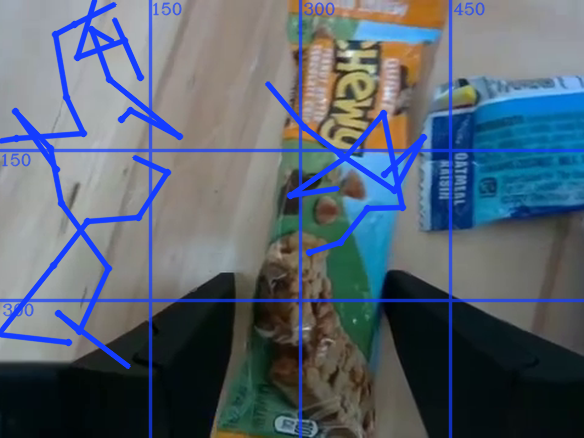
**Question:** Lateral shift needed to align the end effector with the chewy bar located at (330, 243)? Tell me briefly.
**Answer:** Around 4 mm to the right.

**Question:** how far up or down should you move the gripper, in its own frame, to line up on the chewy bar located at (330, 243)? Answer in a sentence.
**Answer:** Go 15 mm up.

